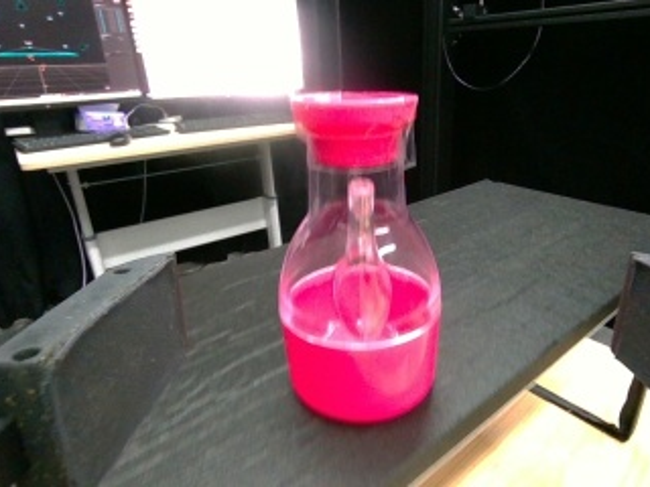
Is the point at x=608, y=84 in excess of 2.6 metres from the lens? No
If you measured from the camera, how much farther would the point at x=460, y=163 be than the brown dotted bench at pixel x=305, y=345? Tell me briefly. I don't see any brown dotted bench in this image.
